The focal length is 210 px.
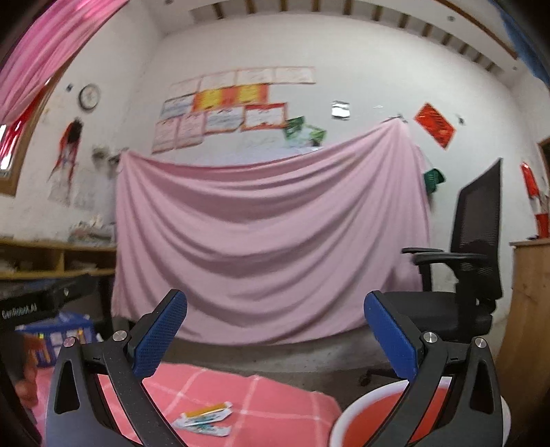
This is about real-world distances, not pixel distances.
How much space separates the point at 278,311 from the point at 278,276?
0.174 m

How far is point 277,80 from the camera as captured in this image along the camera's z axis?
1.191m

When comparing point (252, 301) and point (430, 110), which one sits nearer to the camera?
point (252, 301)

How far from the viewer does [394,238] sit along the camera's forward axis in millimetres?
959

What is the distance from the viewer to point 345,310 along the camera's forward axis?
37.56 inches

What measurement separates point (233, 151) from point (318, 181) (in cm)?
51.7

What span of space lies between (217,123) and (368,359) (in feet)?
5.551

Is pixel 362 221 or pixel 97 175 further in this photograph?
pixel 97 175

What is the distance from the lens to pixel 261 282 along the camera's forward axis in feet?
3.270

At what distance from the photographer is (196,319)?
3.211 feet

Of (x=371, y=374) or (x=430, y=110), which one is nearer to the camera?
(x=371, y=374)

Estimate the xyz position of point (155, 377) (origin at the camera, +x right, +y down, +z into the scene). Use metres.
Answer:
(-0.203, 0.255, 0.256)

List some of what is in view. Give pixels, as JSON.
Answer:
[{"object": "red bin", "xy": [347, 416]}]

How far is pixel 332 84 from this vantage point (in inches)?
45.46

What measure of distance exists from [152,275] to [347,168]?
1203 mm

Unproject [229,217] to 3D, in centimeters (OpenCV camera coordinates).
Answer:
(-22.2, -6.3, 107.1)

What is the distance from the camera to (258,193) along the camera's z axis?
1.048 meters

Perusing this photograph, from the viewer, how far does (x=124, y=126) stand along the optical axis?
1281 mm
